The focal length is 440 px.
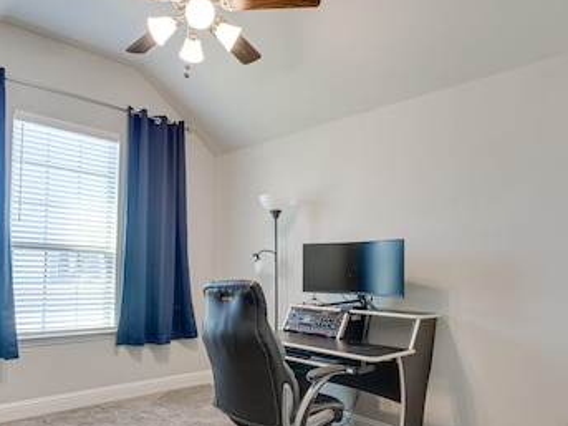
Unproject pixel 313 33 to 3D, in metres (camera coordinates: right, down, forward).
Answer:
(0.19, -1.18, 3.15)

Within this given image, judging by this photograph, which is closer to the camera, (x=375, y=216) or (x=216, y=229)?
(x=375, y=216)

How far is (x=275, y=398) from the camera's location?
2009 millimetres

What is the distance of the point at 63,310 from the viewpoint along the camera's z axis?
11.7 ft

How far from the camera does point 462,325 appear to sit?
9.18 feet

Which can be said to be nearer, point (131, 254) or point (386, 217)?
point (386, 217)

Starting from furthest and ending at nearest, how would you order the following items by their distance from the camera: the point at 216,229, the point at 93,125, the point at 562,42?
1. the point at 216,229
2. the point at 93,125
3. the point at 562,42

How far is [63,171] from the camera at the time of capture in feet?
12.1

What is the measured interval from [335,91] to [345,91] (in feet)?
0.26

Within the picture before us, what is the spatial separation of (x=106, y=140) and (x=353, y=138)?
2166mm

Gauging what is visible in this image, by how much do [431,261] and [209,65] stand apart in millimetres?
2330

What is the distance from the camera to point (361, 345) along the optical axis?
274 cm

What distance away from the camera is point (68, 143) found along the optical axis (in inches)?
148

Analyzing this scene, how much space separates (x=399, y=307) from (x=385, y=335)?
0.23m

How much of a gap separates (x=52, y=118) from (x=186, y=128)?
130 centimetres

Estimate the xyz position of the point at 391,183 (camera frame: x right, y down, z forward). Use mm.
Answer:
(753, -195, 3275)

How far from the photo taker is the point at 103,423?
3.13 m

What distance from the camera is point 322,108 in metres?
3.65

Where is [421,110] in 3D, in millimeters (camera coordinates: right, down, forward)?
(913, -673, 3174)

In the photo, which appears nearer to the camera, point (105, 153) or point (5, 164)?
point (5, 164)

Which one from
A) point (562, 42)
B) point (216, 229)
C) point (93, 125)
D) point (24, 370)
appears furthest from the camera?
point (216, 229)

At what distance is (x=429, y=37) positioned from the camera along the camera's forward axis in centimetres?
286

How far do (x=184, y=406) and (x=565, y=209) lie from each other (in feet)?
10.1
